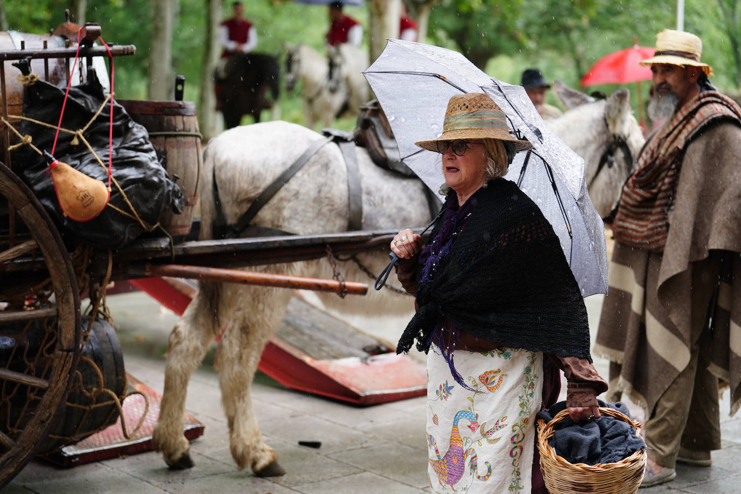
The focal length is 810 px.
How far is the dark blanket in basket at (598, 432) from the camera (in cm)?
273.4
